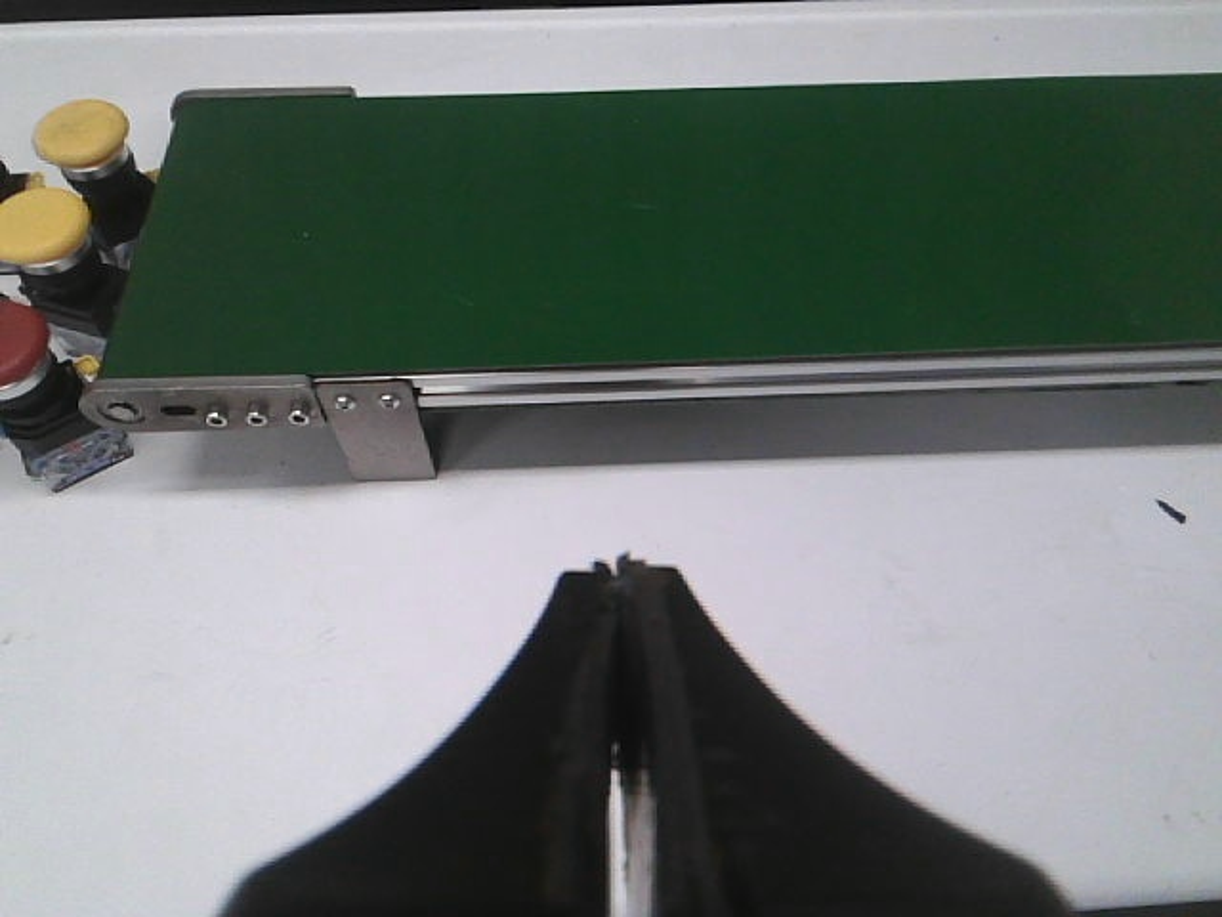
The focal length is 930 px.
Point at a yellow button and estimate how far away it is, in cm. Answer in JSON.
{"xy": [83, 134], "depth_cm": 38.8}
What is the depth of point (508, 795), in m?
0.069
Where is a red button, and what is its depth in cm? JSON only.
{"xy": [23, 329], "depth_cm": 33.3}
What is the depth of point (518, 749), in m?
0.076
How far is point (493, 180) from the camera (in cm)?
38.5
